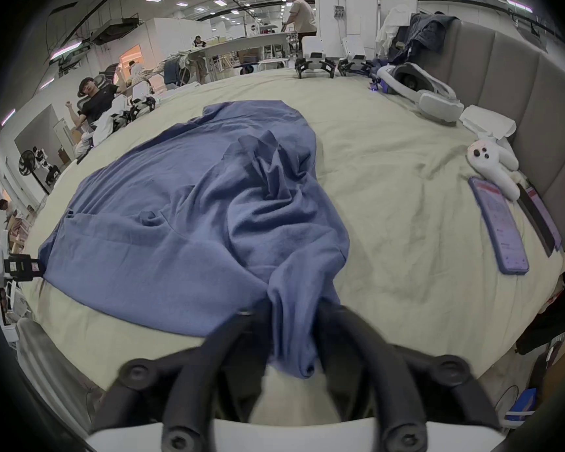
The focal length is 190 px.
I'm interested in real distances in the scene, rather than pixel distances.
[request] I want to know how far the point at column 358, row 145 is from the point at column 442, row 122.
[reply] Around 12.3 inches, point to point.
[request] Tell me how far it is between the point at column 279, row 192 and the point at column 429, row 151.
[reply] It's about 10.0 inches.
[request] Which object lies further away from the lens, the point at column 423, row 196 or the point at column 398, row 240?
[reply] The point at column 423, row 196, by depth.
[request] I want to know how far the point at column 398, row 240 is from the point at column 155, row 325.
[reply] About 9.5 inches.
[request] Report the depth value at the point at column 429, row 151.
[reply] I'd say 8.8 inches.
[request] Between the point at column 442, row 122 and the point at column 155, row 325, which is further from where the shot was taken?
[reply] The point at column 442, row 122 sits farther back.
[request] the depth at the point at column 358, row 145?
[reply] I'd say 9.5 inches.
